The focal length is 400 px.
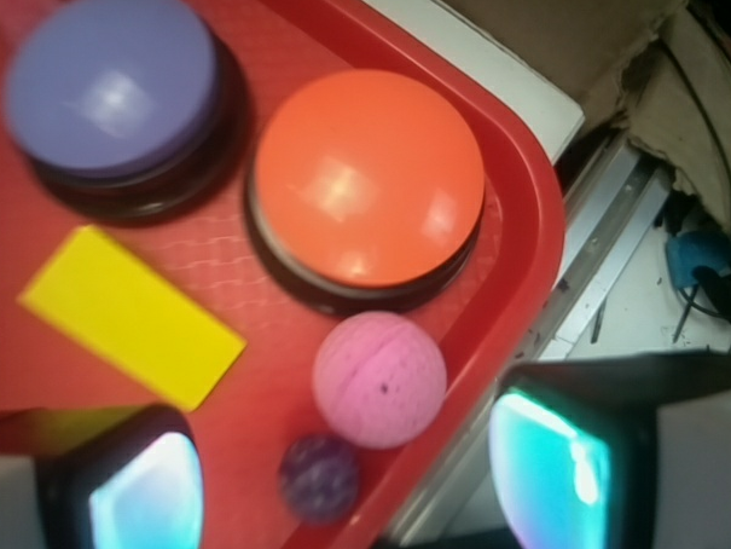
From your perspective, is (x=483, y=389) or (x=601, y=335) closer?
(x=483, y=389)

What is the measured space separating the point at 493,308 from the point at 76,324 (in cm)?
13.8

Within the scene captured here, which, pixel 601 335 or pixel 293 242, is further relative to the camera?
pixel 601 335

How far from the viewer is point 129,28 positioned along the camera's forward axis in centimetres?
11.9

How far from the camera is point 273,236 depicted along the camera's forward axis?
0.119 metres

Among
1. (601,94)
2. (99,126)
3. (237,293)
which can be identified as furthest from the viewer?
(601,94)

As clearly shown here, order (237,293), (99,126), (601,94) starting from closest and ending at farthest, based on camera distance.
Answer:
(99,126), (237,293), (601,94)

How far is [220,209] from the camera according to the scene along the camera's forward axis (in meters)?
0.147

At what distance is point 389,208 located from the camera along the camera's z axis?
118mm

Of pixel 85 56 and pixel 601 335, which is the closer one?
pixel 85 56

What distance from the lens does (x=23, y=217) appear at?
0.453 feet

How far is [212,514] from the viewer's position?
13.0cm

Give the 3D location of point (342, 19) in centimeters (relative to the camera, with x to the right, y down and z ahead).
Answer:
(-0.9, -9.9, 15.3)

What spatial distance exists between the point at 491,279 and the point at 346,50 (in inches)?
4.28

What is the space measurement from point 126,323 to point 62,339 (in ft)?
0.115

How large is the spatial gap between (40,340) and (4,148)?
80 mm

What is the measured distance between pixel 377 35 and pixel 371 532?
0.175 meters

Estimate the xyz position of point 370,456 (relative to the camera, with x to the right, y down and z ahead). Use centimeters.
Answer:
(0.2, 5.9, 12.6)

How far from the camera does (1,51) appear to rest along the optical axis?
5.86 inches

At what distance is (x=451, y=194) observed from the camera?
122 mm

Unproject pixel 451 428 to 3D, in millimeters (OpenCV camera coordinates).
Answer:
(28, 50, 129)

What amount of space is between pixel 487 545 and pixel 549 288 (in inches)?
3.53

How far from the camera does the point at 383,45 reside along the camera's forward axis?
152 millimetres
